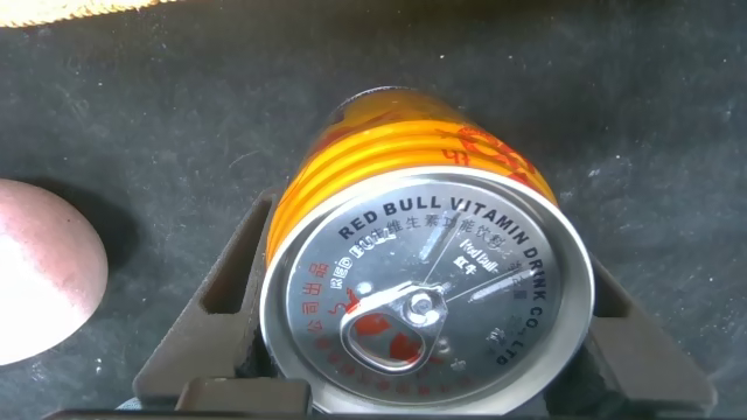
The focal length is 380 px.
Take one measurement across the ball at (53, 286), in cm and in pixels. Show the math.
Actual span ≈ 5.5 cm
Edges: (53, 195), (53, 345)
Span in pixels = 345 - 195 = 150 px
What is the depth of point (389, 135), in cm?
7.8
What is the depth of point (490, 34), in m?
0.128
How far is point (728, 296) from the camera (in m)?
0.181
